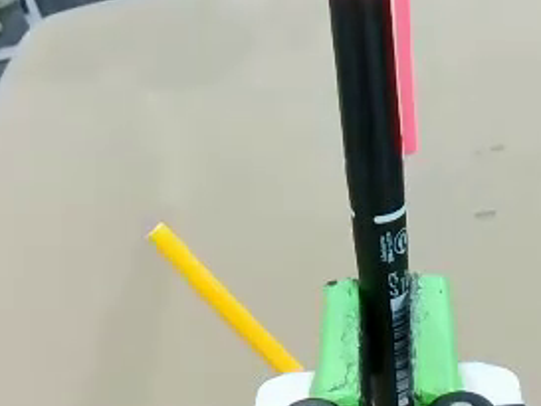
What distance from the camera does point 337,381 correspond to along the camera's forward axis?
11.1 cm

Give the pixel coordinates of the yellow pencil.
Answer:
(218, 298)

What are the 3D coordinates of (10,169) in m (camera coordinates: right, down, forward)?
(-0.207, -0.025, 0.546)

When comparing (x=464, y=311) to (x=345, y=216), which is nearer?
(x=464, y=311)

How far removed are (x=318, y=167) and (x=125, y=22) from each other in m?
0.31

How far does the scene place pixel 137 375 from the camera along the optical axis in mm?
383

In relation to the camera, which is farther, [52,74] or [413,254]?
[52,74]

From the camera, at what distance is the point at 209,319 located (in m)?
0.40

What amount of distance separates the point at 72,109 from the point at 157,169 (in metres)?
0.13

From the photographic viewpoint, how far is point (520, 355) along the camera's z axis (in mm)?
335

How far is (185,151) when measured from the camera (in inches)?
20.04

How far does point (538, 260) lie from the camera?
1.221ft

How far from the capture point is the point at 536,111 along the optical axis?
45.4 centimetres

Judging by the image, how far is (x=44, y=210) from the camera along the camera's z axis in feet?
1.64

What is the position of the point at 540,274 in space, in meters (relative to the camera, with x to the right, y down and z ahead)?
(0.143, 0.039, 0.365)

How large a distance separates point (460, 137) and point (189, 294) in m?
0.20

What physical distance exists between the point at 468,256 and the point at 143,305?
189mm

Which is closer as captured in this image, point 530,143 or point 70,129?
point 530,143
